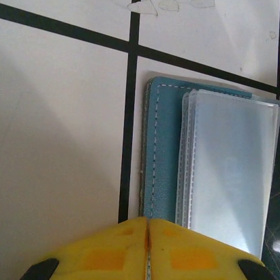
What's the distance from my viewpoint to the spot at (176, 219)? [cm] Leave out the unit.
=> 10.0
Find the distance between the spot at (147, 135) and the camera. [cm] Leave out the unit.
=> 9.4
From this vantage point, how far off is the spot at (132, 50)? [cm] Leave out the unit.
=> 9.3
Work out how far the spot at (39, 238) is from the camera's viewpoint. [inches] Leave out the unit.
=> 3.1
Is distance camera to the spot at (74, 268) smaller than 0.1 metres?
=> Yes.
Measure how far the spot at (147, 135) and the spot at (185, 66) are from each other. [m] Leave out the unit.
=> 0.035
